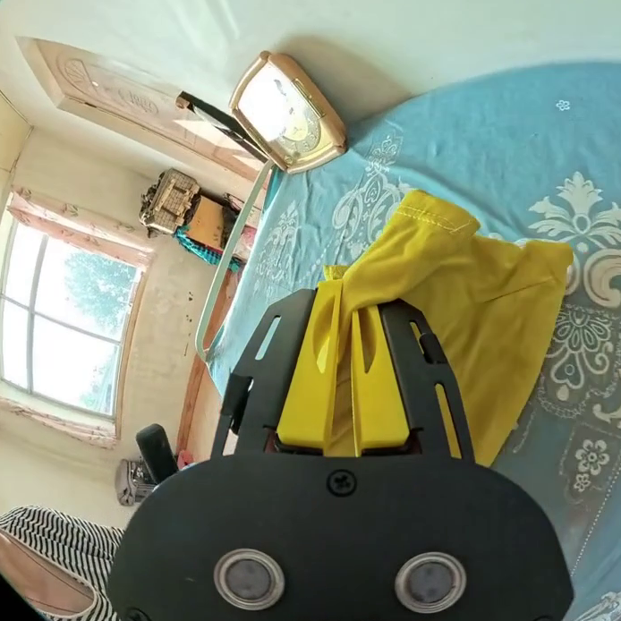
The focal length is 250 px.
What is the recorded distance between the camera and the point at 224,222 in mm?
2447

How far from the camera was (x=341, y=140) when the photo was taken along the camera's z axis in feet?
2.006

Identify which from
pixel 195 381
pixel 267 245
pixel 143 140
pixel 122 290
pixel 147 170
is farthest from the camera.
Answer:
pixel 195 381

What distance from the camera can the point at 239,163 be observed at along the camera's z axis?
5.373 ft

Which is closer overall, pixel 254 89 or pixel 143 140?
pixel 254 89

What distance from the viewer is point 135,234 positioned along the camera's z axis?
2.511m

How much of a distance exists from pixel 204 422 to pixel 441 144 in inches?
144.91

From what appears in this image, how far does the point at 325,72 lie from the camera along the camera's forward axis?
49.3 cm

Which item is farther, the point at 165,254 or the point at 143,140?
the point at 165,254

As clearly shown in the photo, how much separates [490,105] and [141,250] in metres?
3.334

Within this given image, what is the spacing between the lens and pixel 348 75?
48.0 centimetres

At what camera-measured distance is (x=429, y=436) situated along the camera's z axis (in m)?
0.058

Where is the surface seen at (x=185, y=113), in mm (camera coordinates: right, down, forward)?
(-759, -1091, 1073)

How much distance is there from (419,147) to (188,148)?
77.24 inches

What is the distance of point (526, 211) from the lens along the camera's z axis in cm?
23.3

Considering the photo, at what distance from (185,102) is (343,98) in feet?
2.626

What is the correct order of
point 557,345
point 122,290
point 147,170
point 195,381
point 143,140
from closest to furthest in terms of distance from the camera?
point 557,345, point 143,140, point 147,170, point 122,290, point 195,381

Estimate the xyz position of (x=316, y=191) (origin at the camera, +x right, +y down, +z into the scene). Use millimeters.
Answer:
(11, -368, 723)

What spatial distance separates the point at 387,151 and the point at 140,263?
10.192 ft

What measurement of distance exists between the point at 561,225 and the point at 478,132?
238mm

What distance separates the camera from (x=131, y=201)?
2413 mm

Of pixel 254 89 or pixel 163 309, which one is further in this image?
pixel 163 309

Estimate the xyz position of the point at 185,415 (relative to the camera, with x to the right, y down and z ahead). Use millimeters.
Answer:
(-1956, 1626, 3501)
